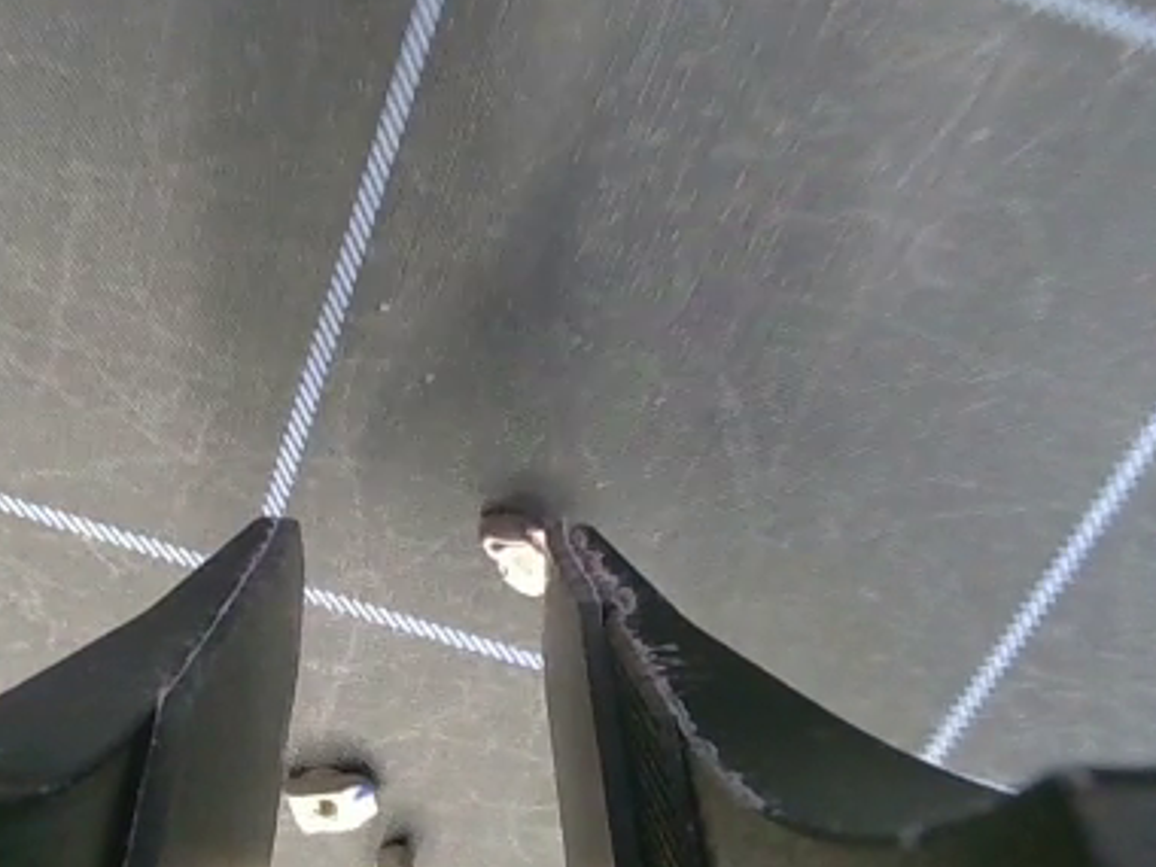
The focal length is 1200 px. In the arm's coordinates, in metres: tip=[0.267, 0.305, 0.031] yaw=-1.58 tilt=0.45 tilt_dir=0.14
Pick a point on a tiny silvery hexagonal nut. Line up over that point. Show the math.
Tiny silvery hexagonal nut: at (330, 801)
Going straight down, the gripper lands at: (429, 479)
Gap right in the image ~ -0.015 m
Gap up in the image ~ -0.059 m
Image right, in the arm's axes = (cos(yaw), sin(yaw)) = (cos(-1.58), sin(-1.58)) = (-0.009, -1.000)
Image up, in the arm's axes = (-sin(yaw), cos(yaw)) = (1.000, -0.009)
Move = gap right * image right + gap up * image up = -0.015 * (-0.009, -1.000) + (-0.059) * (1.000, -0.009) = (-0.059, 0.016) m
New position = tip + move = (0.267, 0.305) + (-0.059, 0.016) = (0.208, 0.321) m
Distance to move = sqrt((-0.059)**2 + 0.016**2) = 0.061 m
Lined up before moving (within 0.02 m)? 0.061 >= 0.02, so no
